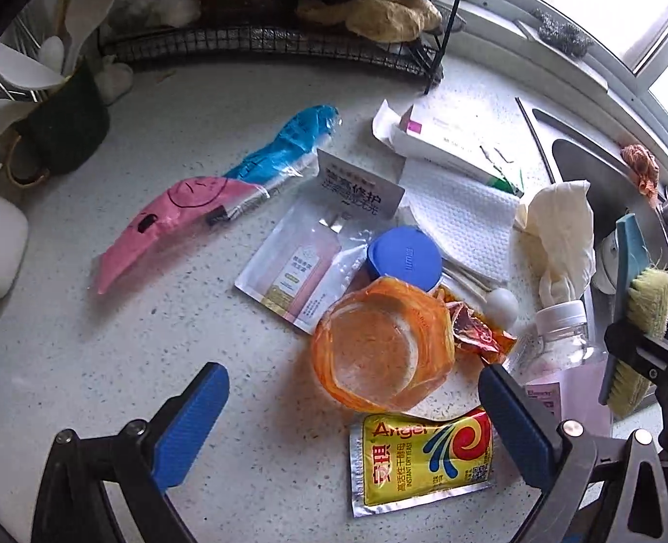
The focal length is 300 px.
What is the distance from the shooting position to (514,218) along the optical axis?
0.618 ft

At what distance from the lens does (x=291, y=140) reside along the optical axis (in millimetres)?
183

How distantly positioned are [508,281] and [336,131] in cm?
17.5

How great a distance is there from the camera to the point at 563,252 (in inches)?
6.66

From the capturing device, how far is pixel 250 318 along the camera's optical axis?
0.162 meters

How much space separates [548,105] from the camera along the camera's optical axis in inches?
12.19

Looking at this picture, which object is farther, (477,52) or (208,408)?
(477,52)

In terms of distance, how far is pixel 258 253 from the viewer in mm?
173

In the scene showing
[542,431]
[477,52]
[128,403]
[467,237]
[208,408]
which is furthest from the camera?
[477,52]

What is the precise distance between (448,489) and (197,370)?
0.164 m

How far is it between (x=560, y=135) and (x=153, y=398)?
52.3 cm

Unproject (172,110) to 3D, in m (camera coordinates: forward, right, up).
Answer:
(0.212, -0.151, 0.147)

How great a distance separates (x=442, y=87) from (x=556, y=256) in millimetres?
219

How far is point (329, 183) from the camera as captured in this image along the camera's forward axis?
0.196 m

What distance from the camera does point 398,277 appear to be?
0.527ft

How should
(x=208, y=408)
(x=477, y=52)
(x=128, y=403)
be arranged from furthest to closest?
(x=477, y=52) > (x=128, y=403) > (x=208, y=408)

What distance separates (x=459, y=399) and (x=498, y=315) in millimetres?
62

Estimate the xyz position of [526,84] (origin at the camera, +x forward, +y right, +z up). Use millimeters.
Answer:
(314, 293, 294)

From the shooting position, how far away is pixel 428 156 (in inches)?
7.73

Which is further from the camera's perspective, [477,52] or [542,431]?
[477,52]

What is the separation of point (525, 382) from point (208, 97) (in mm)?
348

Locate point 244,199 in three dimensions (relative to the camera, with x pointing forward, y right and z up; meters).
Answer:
(0.175, -0.056, 0.045)

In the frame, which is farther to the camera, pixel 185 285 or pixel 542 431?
pixel 185 285
